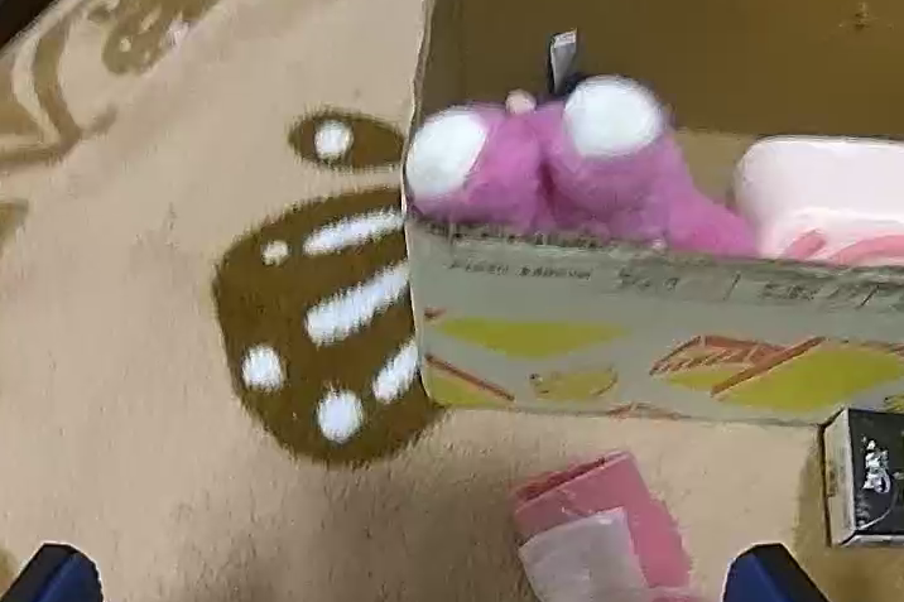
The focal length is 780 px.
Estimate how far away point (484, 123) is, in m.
0.171
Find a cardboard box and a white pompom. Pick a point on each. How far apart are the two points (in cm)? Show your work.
Cardboard box: pixel (756, 34), depth ≈ 27.4 cm
White pompom: pixel (448, 143), depth ≈ 17.2 cm
Gap across the image ≈ 15.0 cm
Depth gap = 27.4 − 17.2 = 10.2 cm
Total distance = √(gap across the image² + depth gap²) = √(15.0² + 10.2²) = 18.1 cm
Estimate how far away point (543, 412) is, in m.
0.273
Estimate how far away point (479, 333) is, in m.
0.223
